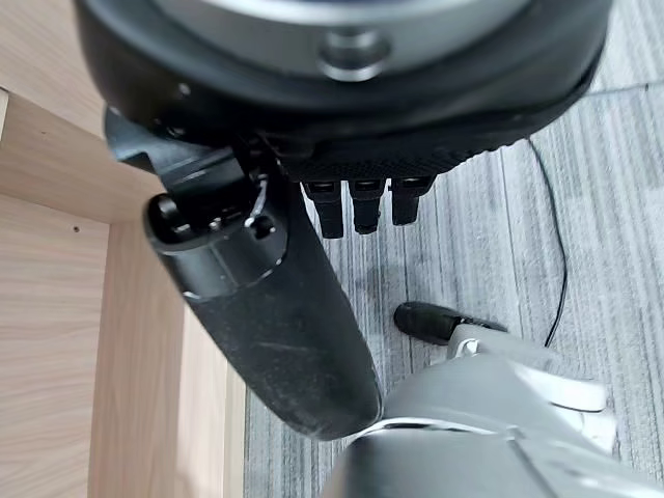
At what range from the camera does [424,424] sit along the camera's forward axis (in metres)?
0.150

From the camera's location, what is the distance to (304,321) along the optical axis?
74 mm

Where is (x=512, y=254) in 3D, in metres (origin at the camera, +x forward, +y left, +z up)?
(0.543, -0.311, 0.008)

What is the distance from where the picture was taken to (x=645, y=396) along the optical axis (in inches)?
18.00

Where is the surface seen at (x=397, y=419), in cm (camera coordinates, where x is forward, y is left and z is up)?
(15.4, -3.3, -7.8)

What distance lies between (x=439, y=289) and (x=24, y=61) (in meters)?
0.599

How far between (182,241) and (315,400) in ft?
0.190

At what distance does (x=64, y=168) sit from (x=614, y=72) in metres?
0.878

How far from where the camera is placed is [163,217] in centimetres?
6.6

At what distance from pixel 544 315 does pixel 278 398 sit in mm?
563

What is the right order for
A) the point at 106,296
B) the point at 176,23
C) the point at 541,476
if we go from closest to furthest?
the point at 176,23 < the point at 541,476 < the point at 106,296

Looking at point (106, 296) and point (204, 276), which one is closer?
point (204, 276)

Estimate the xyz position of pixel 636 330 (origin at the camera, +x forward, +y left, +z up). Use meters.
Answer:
(0.474, -0.461, -0.108)

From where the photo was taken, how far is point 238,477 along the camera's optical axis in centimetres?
59.8

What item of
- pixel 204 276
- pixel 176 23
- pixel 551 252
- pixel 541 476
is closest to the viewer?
pixel 176 23

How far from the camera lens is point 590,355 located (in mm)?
488

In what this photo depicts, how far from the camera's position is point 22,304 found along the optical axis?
531mm

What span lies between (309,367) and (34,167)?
0.544m

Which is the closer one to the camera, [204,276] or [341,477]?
[204,276]

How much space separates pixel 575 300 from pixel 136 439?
2.697 ft

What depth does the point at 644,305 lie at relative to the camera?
1.558ft

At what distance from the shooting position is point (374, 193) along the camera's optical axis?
0.112 metres

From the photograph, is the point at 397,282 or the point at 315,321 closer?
the point at 315,321
